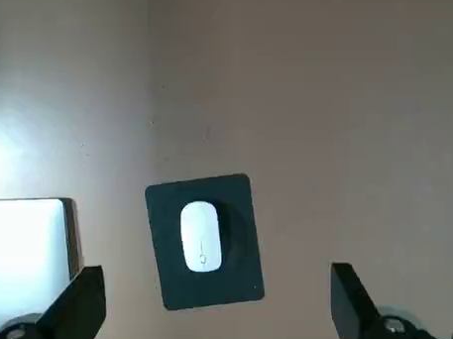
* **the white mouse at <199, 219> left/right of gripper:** Left
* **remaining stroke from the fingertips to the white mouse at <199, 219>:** 16.4 inches
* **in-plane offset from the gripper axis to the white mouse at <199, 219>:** 2.3 inches left; 5.0 inches down
